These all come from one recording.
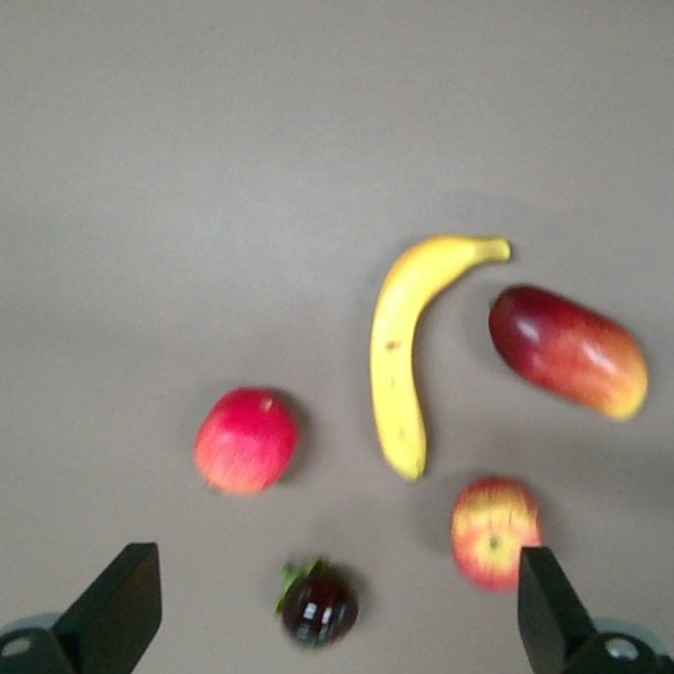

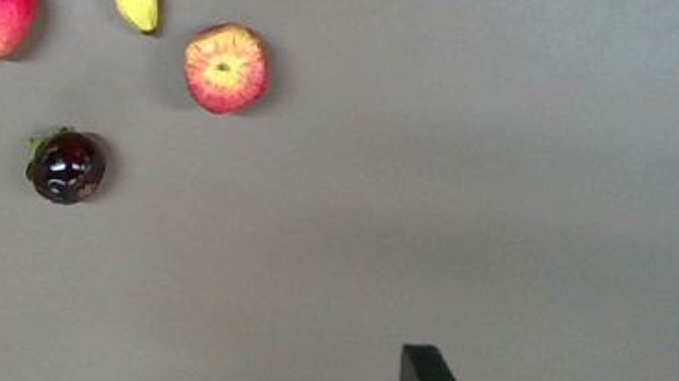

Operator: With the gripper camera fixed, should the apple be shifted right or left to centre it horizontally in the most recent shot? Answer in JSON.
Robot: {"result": "right"}
